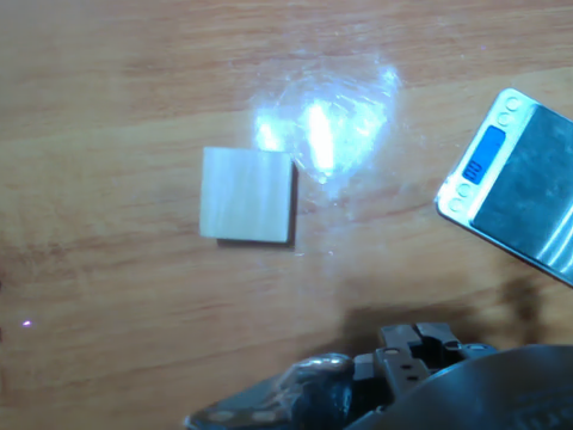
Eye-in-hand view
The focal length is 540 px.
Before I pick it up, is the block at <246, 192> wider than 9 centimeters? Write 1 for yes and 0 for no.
0
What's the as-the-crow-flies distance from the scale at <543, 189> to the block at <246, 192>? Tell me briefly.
The distance from the scale at <543, 189> to the block at <246, 192> is 21.5 centimeters.
